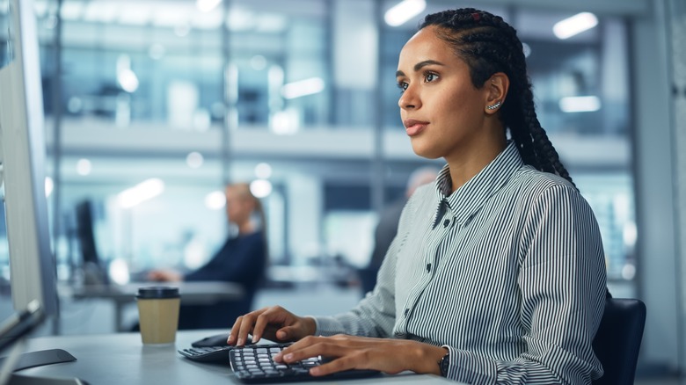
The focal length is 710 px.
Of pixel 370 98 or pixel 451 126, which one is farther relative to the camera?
pixel 370 98

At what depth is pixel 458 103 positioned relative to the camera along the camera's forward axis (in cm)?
134

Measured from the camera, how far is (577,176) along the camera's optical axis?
6008 mm

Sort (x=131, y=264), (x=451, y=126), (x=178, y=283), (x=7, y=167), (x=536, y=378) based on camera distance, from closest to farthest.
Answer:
(x=7, y=167)
(x=536, y=378)
(x=451, y=126)
(x=178, y=283)
(x=131, y=264)

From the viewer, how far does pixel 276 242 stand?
5.65 metres

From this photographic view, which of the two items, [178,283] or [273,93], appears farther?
[273,93]

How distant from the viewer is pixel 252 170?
556 centimetres

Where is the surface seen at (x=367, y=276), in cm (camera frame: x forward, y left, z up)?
(340, -12, -40)

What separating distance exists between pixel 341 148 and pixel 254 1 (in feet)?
4.51

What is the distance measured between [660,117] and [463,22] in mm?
4881

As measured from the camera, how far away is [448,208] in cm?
140

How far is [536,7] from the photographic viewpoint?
19.1ft

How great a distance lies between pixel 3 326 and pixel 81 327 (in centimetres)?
466

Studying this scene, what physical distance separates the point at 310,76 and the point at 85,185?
6.41ft

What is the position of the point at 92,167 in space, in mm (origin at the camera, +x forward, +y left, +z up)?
(5266, 1862, 187)

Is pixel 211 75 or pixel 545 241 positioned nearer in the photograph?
pixel 545 241

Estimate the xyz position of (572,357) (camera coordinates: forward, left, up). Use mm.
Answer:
(1077, -350, -251)

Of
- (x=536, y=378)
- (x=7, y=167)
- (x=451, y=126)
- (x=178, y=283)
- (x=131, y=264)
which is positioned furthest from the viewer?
(x=131, y=264)

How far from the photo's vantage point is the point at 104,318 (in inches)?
199

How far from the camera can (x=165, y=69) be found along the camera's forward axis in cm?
549

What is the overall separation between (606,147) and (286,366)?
18.5 feet

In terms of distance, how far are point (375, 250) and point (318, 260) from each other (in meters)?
1.89

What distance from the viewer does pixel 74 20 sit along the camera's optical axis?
5.27 meters
